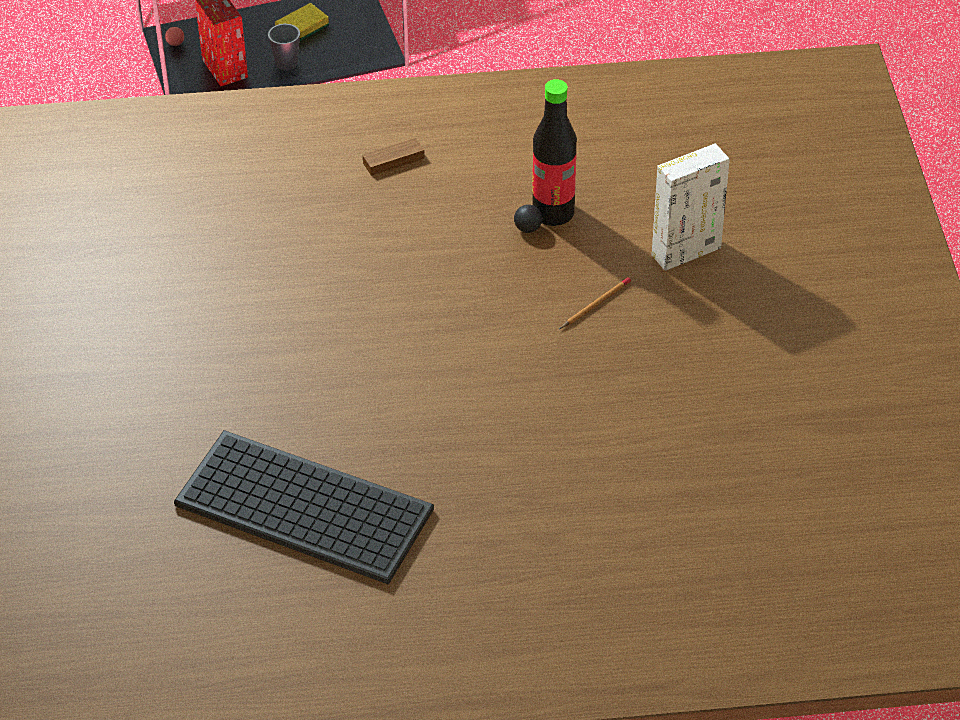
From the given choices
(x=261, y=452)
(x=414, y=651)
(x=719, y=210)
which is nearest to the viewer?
(x=414, y=651)

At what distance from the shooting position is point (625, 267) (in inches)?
126.46

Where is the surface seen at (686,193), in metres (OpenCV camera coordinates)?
(0.277, -0.224, 3.115)

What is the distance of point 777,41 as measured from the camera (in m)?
4.91

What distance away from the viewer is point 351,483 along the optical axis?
2.93 meters

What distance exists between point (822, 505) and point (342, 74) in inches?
85.91

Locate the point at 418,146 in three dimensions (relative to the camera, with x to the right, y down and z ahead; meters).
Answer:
(-0.089, -0.309, 3.359)

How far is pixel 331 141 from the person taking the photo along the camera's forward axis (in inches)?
133.56

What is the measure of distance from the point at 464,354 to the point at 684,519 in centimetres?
39.7

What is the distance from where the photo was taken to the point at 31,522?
2913mm

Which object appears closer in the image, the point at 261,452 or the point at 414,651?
the point at 414,651

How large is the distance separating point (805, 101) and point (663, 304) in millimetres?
479

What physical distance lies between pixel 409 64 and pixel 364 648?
2.30 m

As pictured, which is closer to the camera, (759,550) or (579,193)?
(759,550)

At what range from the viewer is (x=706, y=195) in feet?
10.30

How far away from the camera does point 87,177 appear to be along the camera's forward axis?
131.63 inches

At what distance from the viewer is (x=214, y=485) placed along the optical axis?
2.93 m
